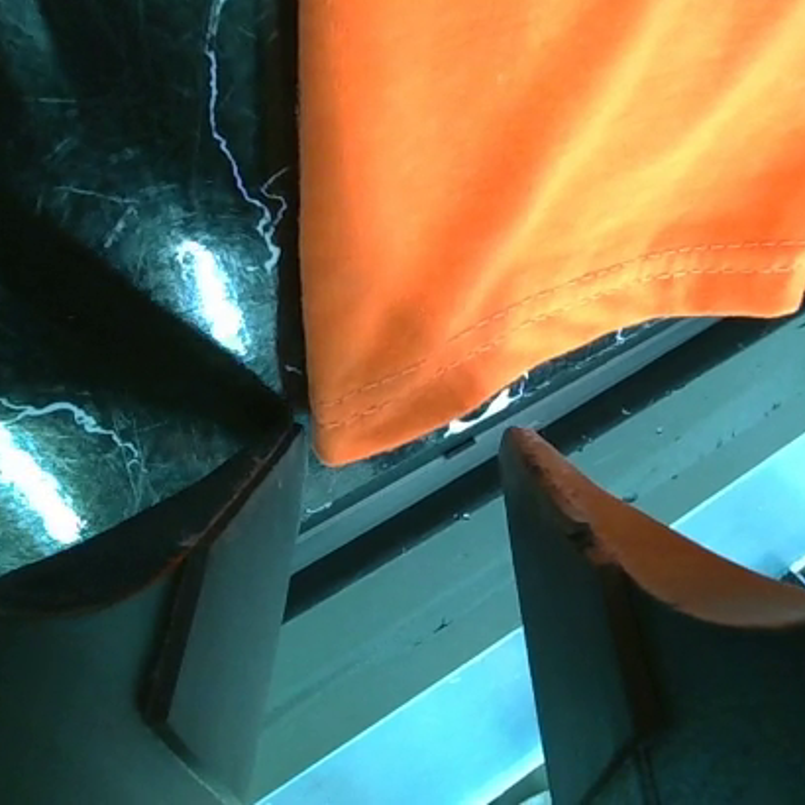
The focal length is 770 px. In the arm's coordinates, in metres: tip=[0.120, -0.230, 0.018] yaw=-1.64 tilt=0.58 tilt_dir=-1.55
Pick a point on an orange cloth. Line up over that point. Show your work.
Orange cloth: pixel (613, 97)
Going straight down, the gripper lands at: (395, 440)
Offset right in the picture ≈ 0.045 m
Offset up in the picture ≈ 0.057 m
Picture right, in the arm's axes = (cos(yaw), sin(yaw)) = (cos(-1.64), sin(-1.64)) = (-0.069, -0.998)
Picture up, in the arm's axes = (-sin(yaw), cos(yaw)) = (0.998, -0.069)
Move = offset right · picture right + offset up · picture up = 0.045 · (-0.069, -0.998) + 0.057 · (0.998, -0.069) = (0.054, -0.049) m
Target = tip + move = (0.120, -0.230) + (0.054, -0.049) = (0.174, -0.279) m
Distance to move = √(0.054² + (-0.049)²) = 0.073 m
Lined up before moving (within 0.02 m)? 0.073 ≥ 0.02, so no
